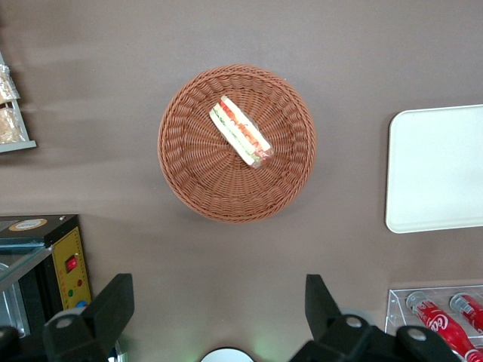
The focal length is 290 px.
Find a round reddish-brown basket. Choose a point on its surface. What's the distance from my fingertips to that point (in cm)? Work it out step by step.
Where the fingertips would meet: at (221, 278), depth ≈ 16.3 cm
Round reddish-brown basket: at (189, 173), depth ≈ 59.3 cm
Forward = object depth - fingertip depth = 59.3 - 16.3 = 43.0 cm
Right of the fingertips ≈ -9.7 cm
Down from the fingertips ≈ -7.5 cm
Total distance = √(forward² + right² + down²) = √(43.0² + (-9.7)² + (-7.5)²) = 44.7 cm
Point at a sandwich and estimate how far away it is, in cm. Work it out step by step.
Position in the image: (240, 130)
Edge pixels: (228, 141), (252, 121)
Size in the image = √((252 - 228)² + (141 - 121)²) = 31 px
Physical size ≈ 5.2 cm
Depth = focal length × physical size / size in the image = 290 × 5.2 / 31 = 48.6 cm
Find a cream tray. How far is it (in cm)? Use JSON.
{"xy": [438, 170], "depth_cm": 62.1}
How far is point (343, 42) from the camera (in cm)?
55.4
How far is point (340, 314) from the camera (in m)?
0.115
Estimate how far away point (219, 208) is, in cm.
59.3
